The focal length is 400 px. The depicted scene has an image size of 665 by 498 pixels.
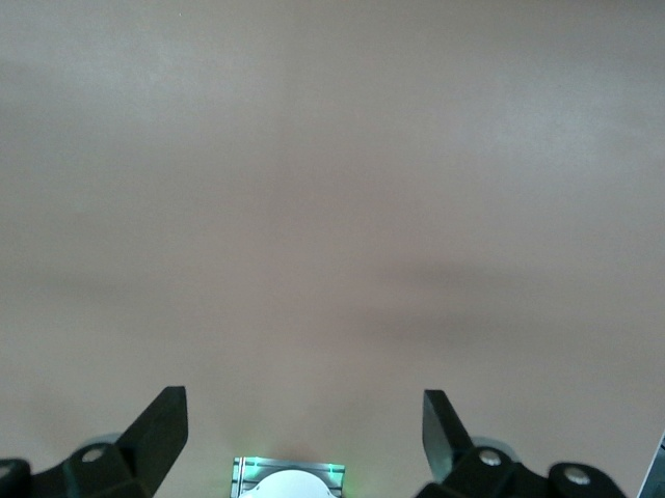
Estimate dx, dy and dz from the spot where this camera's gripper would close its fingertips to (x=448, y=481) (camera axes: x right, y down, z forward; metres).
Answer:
(0.038, -0.004, -0.067)

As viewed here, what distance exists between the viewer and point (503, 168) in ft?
1.947

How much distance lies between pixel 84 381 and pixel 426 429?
2.241ft

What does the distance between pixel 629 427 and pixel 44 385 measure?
3.321 ft

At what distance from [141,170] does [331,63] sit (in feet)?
1.000

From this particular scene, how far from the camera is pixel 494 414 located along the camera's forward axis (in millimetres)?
702

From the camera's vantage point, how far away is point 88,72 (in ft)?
1.740

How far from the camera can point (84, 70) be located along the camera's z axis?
529 mm

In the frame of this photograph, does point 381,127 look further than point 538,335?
No

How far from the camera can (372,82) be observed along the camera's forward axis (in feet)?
1.814

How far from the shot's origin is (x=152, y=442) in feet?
0.397

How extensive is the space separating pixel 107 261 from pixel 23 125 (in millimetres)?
213

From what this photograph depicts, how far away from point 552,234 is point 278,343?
463 mm

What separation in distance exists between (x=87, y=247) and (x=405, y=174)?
48.0 cm

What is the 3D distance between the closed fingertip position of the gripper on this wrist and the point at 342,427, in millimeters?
583

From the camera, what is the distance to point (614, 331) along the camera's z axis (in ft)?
2.207

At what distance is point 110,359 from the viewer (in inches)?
25.05

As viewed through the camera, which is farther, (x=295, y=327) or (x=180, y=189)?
(x=295, y=327)

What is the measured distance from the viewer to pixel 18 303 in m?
0.604

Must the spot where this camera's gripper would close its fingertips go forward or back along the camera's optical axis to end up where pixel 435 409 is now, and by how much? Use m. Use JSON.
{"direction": "back", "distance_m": 0.034}

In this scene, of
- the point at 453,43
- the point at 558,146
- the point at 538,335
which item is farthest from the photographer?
the point at 538,335

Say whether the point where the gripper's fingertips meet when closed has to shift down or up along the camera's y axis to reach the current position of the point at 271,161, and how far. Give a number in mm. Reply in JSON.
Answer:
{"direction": "up", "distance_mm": 187}

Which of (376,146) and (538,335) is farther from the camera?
(538,335)

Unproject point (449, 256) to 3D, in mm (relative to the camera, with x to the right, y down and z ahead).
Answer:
(177, 10, 624)

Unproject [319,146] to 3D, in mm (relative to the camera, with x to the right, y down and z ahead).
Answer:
(-22, -148, 571)

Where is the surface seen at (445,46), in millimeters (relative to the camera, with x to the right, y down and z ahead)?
(151, -280, 546)

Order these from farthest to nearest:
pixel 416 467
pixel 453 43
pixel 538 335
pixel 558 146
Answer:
pixel 416 467 → pixel 538 335 → pixel 558 146 → pixel 453 43
